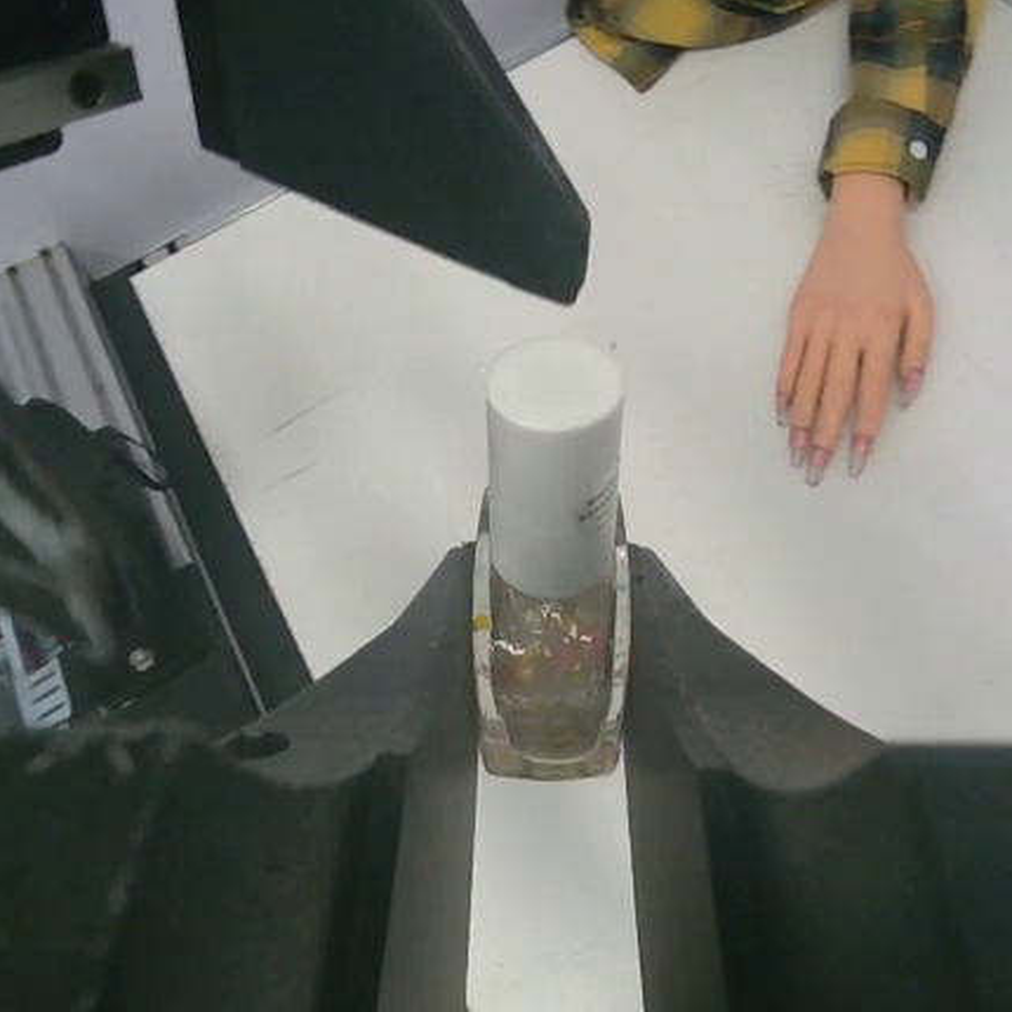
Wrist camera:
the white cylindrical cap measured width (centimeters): 1.6
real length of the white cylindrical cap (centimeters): 3.4
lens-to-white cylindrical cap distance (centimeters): 11.0
